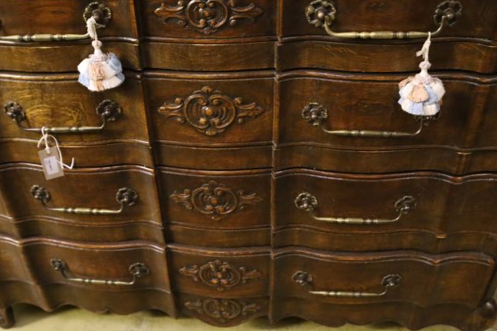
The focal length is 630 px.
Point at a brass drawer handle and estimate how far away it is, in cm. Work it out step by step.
Location: (327, 17)
Edges: (305, 18), (456, 21)
Size in the image = √((456 - 305)² + (21 - 18)²) = 151 px
Physical size ≈ 21.3 cm
Distance from the camera = focal length · physical size / size in the image = 630 · 21.3 / 151 = 88.9 cm
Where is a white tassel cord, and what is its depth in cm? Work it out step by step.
Location: (422, 88)
Edges: (418, 116), (430, 32)
Size in the image = √((430 - 418)² + (116 - 32)²) = 85 px
Physical size ≈ 12.1 cm
Distance from the camera = focal length · physical size / size in the image = 630 · 12.1 / 85 = 89.7 cm
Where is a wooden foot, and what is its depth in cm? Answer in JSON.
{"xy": [477, 328], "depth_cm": 121.2}
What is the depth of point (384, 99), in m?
0.959
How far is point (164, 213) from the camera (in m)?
1.129
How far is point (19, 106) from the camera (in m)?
1.034
